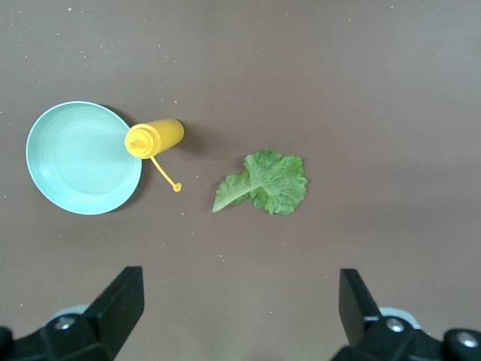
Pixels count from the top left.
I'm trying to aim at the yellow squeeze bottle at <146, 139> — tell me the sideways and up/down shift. Left 14.4 centimeters, then up 4.7 centimeters
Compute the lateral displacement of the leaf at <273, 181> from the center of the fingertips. Right 2.6 centimeters
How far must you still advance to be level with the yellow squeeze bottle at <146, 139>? 28.1 centimeters
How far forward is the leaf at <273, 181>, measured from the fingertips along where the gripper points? 41.8 centimeters
